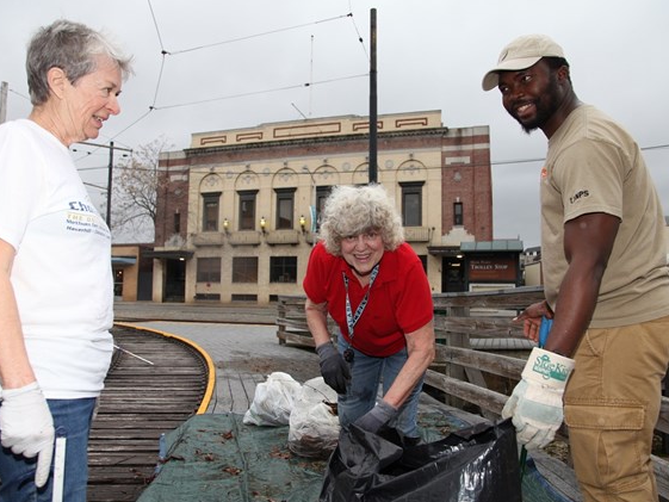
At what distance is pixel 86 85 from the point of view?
5.02 ft

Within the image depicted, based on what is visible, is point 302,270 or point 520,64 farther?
point 302,270

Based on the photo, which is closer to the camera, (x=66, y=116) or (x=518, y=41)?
(x=66, y=116)

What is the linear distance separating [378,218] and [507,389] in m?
6.54

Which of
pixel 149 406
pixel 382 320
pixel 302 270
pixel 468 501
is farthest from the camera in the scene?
pixel 302 270

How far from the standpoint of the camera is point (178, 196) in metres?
30.5

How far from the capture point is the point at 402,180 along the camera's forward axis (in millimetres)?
26097

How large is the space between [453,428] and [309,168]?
2458cm

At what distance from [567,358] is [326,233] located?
156cm

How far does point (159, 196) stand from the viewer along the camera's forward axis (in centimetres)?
3085

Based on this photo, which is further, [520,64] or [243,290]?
[243,290]

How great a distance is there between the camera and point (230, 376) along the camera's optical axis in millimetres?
6357

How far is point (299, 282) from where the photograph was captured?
27.1 metres

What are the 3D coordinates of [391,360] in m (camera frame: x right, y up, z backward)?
(0.35, -0.68, -2.95)

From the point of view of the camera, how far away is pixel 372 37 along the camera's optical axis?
31.9 feet

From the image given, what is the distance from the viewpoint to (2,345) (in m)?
1.19

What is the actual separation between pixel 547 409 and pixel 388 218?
1407 mm

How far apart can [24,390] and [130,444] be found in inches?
114

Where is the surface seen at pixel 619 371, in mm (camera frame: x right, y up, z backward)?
(952, -403, -1592)

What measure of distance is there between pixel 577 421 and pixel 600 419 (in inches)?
2.9

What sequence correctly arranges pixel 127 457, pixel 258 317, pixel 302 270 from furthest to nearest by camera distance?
pixel 302 270 → pixel 258 317 → pixel 127 457

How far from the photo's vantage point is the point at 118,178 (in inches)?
1254

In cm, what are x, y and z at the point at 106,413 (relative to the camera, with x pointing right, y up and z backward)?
(-216, -154, -450)
